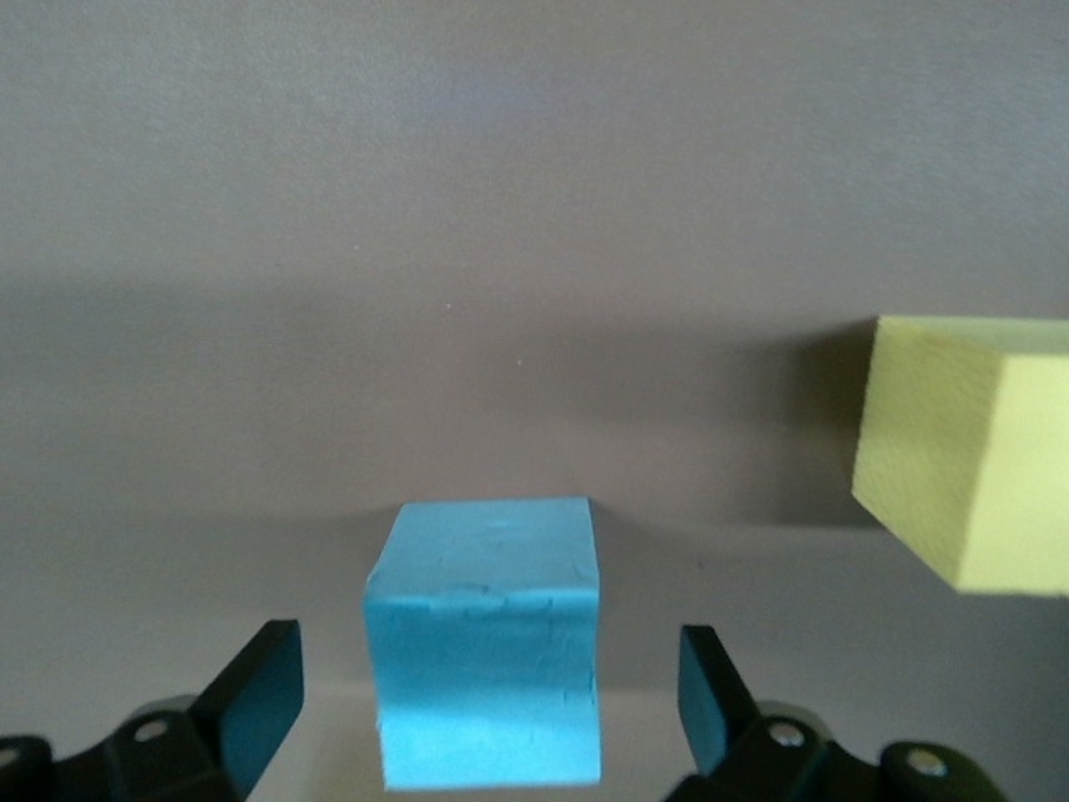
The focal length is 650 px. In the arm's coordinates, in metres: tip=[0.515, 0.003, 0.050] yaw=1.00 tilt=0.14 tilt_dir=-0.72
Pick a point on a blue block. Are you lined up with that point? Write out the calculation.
Blue block: at (480, 593)
Spot straight below the gripper: (496, 635)
Offset right in the image ≈ -0.004 m
Offset up in the image ≈ 0.010 m
Image right, in the arm's axes = (cos(yaw), sin(yaw)) = (cos(1.00), sin(1.00)) = (0.540, 0.841)
Image up, in the arm's axes = (-sin(yaw), cos(yaw)) = (-0.841, 0.540)
Move = offset right * image right + offset up * image up = -0.004 * (0.540, 0.841) + 0.010 * (-0.841, 0.540) = (-0.011, 0.002) m
New position = tip + move = (0.515, 0.003) + (-0.011, 0.002) = (0.504, 0.005) m
Length of the move = sqrt((-0.011)^2 + 0.002^2) = 0.011 m
Lined up (within 0.02 m)? 0.011 < 0.02, so yes
